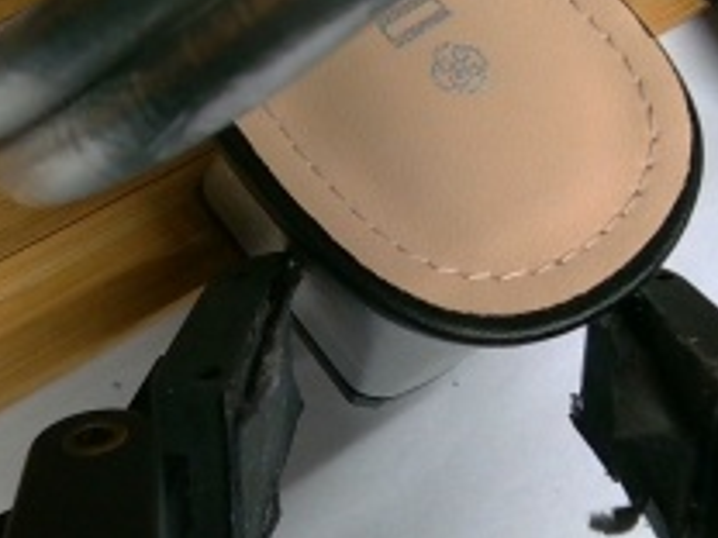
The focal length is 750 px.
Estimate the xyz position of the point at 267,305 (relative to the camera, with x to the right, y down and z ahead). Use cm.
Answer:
(-1.1, 0.4, 9.0)

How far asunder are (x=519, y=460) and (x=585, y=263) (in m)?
0.081

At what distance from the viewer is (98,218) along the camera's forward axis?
0.127 meters

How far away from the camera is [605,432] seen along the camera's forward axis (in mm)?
90

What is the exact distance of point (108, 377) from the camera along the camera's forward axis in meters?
0.132

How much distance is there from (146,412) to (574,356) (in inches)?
3.85

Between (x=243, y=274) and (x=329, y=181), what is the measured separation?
1.12 inches

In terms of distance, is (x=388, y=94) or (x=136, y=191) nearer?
(x=388, y=94)

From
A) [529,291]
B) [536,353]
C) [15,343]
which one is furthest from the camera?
[536,353]

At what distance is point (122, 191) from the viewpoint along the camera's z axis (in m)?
0.129

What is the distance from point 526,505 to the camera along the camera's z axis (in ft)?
0.460

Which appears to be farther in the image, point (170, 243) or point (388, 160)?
point (170, 243)

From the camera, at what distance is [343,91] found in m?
0.073

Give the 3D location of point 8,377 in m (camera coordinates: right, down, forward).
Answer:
(-0.056, 0.017, 0.121)

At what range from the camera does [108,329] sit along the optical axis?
0.411 feet

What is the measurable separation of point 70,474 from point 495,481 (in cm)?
9.5

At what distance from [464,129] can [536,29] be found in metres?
0.015

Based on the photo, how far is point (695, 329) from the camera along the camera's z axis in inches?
2.99

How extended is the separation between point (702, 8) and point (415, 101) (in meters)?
0.122

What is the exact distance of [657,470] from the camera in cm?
7.7

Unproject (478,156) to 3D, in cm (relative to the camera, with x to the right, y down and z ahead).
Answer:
(1.2, -1.1, 7.3)

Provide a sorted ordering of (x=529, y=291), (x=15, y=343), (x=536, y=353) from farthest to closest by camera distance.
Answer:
1. (x=536, y=353)
2. (x=15, y=343)
3. (x=529, y=291)

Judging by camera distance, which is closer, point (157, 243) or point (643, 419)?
point (643, 419)
